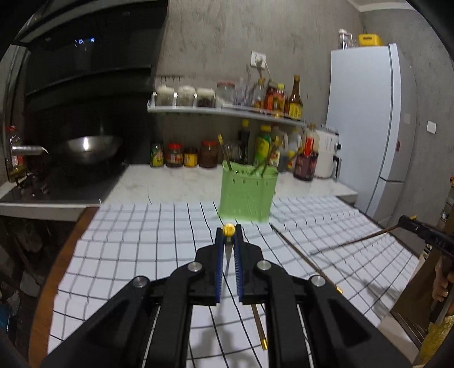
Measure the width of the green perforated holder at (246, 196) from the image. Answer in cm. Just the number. 13.2
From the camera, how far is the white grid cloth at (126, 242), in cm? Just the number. 31.1
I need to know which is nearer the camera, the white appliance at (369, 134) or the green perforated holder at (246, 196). green perforated holder
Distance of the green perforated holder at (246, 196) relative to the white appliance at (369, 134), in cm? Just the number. 83.5
